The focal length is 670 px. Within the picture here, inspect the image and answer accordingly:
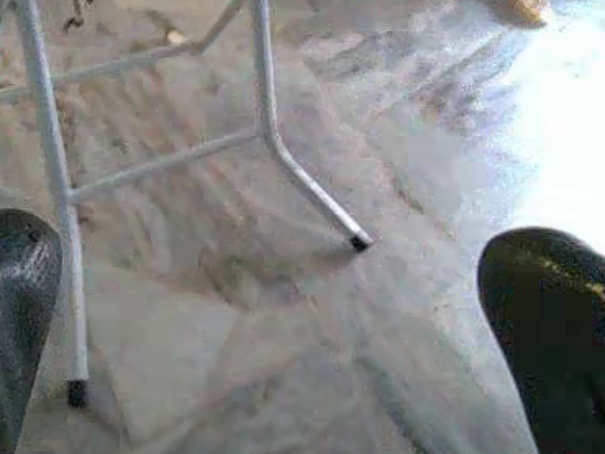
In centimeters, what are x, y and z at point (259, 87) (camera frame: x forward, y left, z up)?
(93.3, 6.1, 19.7)

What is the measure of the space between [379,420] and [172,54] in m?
0.639

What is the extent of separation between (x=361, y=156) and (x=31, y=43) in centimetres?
65.5

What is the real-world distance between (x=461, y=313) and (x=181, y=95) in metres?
0.597

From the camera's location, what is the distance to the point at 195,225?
990mm

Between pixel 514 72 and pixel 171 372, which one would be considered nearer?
pixel 171 372

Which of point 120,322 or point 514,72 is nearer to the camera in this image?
point 120,322

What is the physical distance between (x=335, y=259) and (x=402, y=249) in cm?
12.1

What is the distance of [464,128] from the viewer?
4.410 feet

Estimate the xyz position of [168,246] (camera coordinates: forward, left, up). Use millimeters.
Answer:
(951, 195, -28)

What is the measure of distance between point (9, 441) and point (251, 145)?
107.3 cm

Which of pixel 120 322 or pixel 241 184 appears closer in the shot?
pixel 120 322

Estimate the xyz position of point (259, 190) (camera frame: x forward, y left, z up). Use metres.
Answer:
(1.072, 0.070, 0.059)

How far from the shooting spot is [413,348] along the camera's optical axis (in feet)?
3.157

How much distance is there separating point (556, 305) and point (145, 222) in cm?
92.1

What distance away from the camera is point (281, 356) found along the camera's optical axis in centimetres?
89.4

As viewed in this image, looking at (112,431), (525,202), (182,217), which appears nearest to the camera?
(112,431)

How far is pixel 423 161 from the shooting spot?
1.242 metres

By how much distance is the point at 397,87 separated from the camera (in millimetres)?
1370

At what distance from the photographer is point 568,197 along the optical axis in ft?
4.244

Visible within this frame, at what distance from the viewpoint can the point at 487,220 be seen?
3.880ft

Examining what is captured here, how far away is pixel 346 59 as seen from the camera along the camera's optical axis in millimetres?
1389

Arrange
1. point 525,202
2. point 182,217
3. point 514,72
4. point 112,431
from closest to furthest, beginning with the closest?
1. point 112,431
2. point 182,217
3. point 525,202
4. point 514,72
